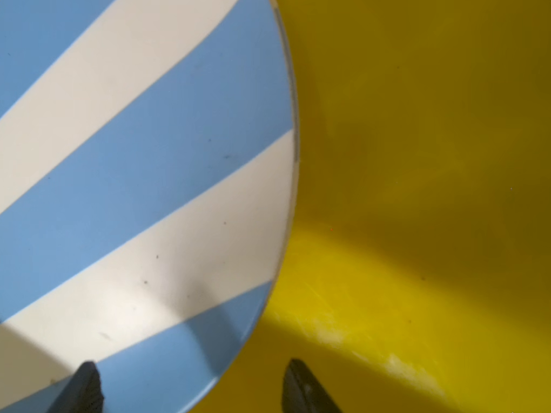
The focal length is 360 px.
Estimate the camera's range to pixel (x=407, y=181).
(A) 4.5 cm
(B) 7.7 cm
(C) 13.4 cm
C
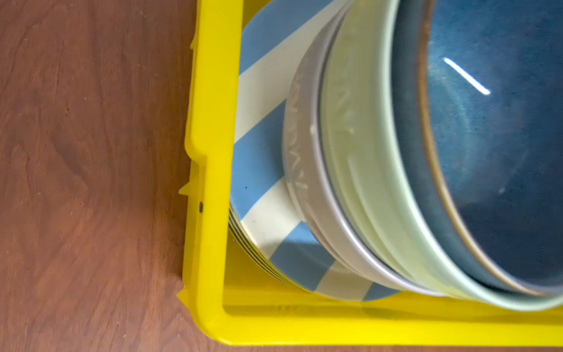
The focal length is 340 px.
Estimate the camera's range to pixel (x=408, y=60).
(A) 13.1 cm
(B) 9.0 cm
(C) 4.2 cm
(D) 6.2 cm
A
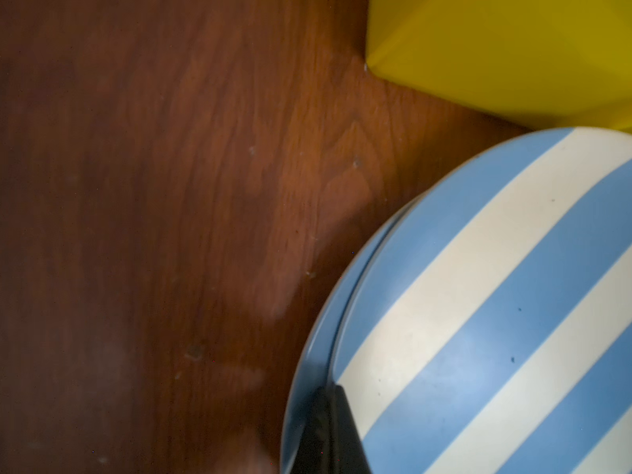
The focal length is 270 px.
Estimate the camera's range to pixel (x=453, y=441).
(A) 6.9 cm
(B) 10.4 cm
B
